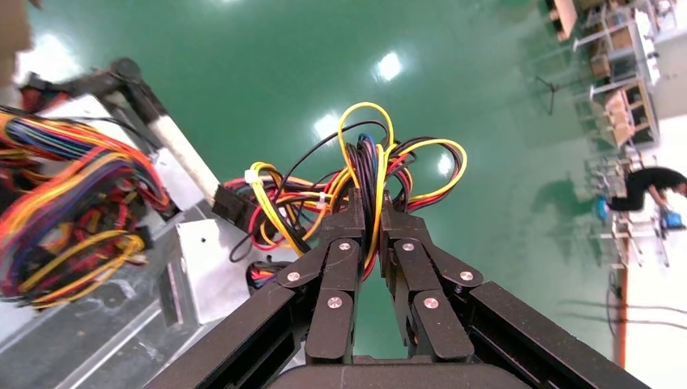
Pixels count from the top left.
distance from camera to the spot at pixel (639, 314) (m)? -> Close to 5.359 metres.
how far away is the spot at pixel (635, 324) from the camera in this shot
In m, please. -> About 5.305 metres from the camera.
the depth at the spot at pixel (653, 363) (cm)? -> Somewhere near 486.2 centimetres.
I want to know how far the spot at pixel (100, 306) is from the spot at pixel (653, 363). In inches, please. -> approx 264.5 inches
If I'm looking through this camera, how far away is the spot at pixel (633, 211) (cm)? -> Approximately 584.8 centimetres.
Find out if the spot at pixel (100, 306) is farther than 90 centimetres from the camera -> No.
